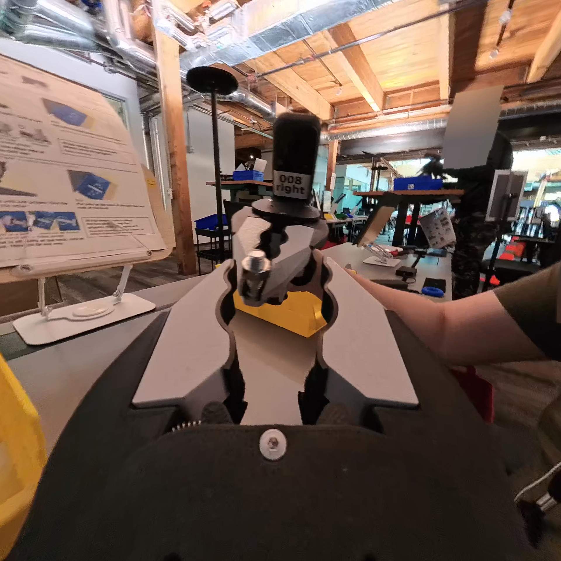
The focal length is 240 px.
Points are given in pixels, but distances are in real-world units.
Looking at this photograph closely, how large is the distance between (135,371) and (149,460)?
29 millimetres

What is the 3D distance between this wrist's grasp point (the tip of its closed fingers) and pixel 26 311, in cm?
299.6

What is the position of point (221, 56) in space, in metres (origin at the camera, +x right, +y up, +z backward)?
(-0.696, 2.623, -2.757)

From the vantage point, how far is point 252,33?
2383 millimetres

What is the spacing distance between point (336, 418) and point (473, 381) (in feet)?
4.505

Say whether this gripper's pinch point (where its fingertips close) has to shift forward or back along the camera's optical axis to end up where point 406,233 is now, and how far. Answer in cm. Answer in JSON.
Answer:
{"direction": "forward", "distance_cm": 319.0}

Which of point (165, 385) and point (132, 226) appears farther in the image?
point (132, 226)

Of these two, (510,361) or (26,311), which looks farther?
(26,311)

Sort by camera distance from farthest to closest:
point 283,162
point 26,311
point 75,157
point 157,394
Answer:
point 26,311 > point 75,157 > point 283,162 > point 157,394

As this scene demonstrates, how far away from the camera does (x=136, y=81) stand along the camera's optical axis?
350.5 cm

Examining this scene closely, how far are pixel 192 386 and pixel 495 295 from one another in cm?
42.7

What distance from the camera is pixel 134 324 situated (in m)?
0.498

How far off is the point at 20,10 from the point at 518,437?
12.995ft

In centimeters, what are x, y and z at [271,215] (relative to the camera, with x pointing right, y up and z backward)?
(-0.9, 6.4, -23.2)

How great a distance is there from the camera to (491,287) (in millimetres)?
2362

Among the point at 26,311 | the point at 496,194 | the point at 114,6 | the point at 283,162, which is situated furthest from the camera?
the point at 114,6

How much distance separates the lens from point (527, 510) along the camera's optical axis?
0.707ft

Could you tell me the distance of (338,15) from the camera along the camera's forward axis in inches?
82.45

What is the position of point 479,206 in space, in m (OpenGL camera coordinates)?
(1.479, 0.552, -1.754)

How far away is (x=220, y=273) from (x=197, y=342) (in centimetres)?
4.4

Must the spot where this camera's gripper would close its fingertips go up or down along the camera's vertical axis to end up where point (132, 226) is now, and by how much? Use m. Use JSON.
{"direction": "up", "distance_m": 0.102}

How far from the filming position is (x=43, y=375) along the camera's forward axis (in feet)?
1.126

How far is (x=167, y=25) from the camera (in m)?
2.295

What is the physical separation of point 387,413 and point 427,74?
6579mm

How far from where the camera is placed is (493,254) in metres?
1.576

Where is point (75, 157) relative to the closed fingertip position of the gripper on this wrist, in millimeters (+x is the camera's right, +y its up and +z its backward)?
(-392, 222, -299)

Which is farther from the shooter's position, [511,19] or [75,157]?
[511,19]
